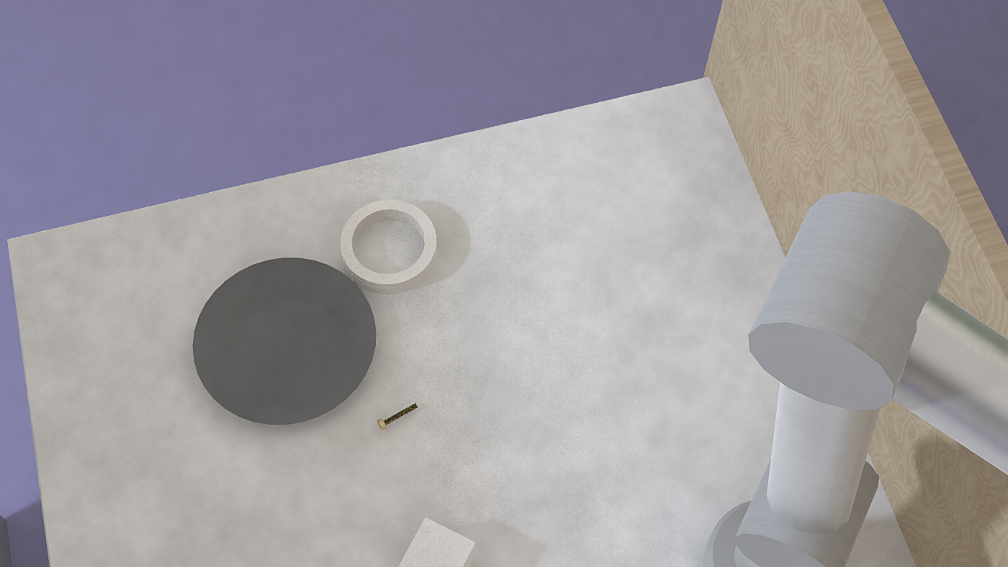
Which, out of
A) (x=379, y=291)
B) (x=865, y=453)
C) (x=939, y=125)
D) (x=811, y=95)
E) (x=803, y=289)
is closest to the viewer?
(x=803, y=289)

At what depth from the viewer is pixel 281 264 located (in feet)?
4.401

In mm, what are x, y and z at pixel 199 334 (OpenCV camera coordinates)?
(-306, 51, 1305)

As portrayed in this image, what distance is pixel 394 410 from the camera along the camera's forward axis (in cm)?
129.0

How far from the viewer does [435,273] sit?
1357 mm

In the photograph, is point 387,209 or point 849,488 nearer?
point 849,488

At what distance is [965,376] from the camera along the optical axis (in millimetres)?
732

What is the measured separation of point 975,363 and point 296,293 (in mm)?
775

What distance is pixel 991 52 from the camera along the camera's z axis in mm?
2533

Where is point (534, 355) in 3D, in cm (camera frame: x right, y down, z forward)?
(3.1, 7.3, 131.8)

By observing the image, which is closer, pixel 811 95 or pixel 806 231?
pixel 806 231

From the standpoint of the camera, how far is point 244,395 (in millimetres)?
1283

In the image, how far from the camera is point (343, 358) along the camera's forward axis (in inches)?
51.37

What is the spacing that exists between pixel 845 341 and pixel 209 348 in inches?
30.37

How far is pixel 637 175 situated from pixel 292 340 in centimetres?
41.2

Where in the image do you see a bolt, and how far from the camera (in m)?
(395,416), 1.279 m

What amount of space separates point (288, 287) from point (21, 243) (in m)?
0.292

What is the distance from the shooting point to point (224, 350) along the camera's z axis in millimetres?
1307
